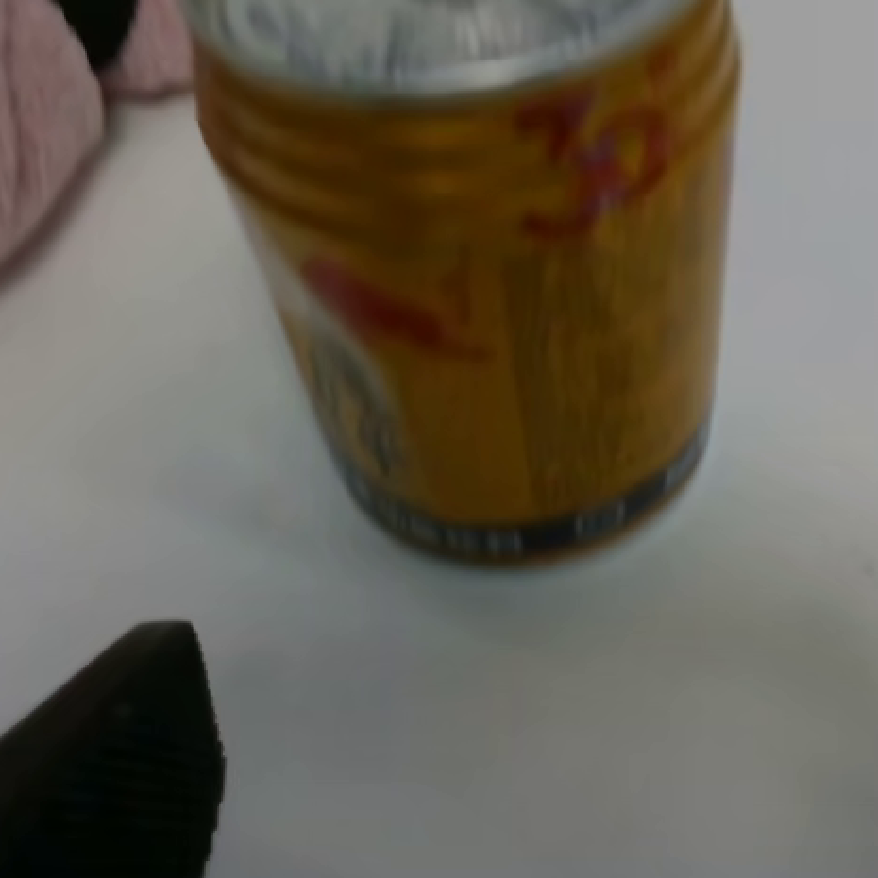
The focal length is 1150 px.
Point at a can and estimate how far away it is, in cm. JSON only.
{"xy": [480, 187], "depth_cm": 11.3}
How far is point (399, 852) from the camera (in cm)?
15.0
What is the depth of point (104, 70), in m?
0.235
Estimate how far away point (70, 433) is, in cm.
19.8
